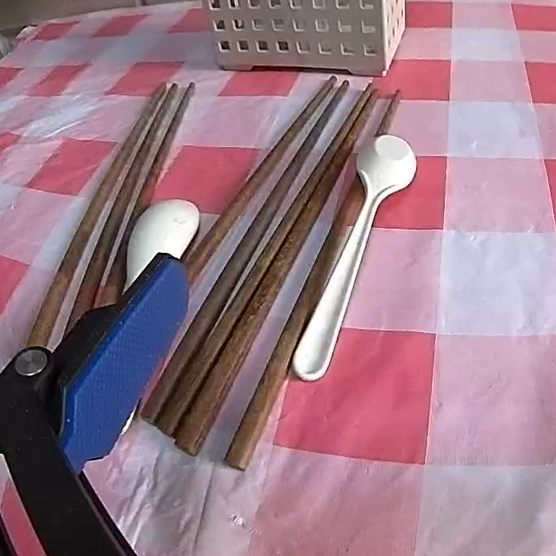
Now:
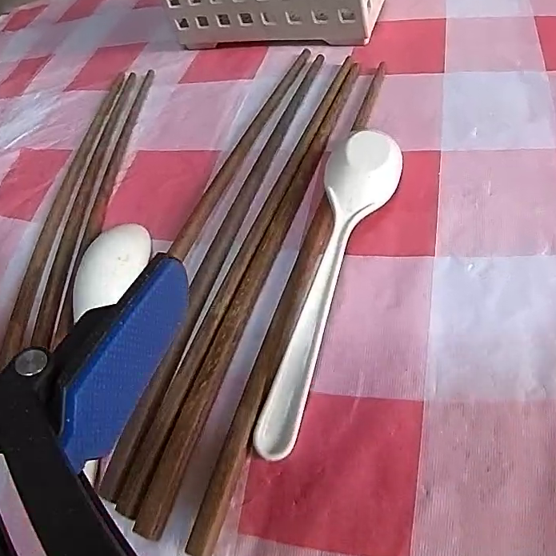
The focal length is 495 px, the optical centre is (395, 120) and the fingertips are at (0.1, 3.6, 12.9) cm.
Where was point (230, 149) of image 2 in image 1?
[270, 147]
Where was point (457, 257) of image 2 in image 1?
[460, 231]
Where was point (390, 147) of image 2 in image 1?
[408, 150]
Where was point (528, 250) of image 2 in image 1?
[517, 228]
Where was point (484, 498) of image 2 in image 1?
[487, 411]
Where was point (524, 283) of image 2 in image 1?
[514, 251]
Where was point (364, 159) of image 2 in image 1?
[389, 153]
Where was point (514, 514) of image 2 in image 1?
[512, 423]
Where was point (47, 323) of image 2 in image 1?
[95, 277]
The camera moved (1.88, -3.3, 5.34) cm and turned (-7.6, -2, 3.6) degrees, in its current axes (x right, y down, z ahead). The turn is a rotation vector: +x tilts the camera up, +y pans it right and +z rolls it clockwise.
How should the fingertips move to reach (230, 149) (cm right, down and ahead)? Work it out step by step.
Match in image 1: (270, 147)
Lens distortion: small
Without the rotation = (270, 147) rotated by (7.6, 2, -3.6) degrees = (288, 89)
Shift in y = 89 - 149 = -60 px
Pixels from centre = 89 - 120 = -31 px
Depth = (focal length * move down - pixels from centre * move ahead) / shift = (495 * (-3.3) - (-31) * 5.34) / (-60) = (-1633.5 - (-165.54)) / (-60) = -1467.96 / (-60) = 24.5 cm
Right of the camera: about -8.6 cm
Down from the camera: about 1.5 cm
From the fingertips = (right, down, depth) - fingertips = (-8.6, 1.5, 24.5) - (0.1, 3.6, 12.9) = (-8.7, -2.1, 11.6) cm
Between the fingers? no
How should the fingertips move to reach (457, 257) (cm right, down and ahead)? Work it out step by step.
Match in image 1: (460, 231)
Lens distortion: small
Without the rotation = (460, 231) rotated by (7.6, 2, -3.6) degrees = (481, 159)
Shift in y = 159 - 257 = -98 px
Pixels from centre = 159 - 120 = 39 px
Depth = (focal length * move down - pixels from centre * move ahead) / shift = (495 * (-3.3) - 39 * 5.34) / (-98) = (-1633.5 - 208.26) / (-98) = -1841.76 / (-98) = 18.8 cm
Right of the camera: about 2.4 cm
Down from the camera: about 5.4 cm
From the fingertips = (right, down, depth) - fingertips = (2.4, 5.4, 18.8) - (0.1, 3.6, 12.9) = (2.3, 1.8, 5.9) cm
Between the fingers? no
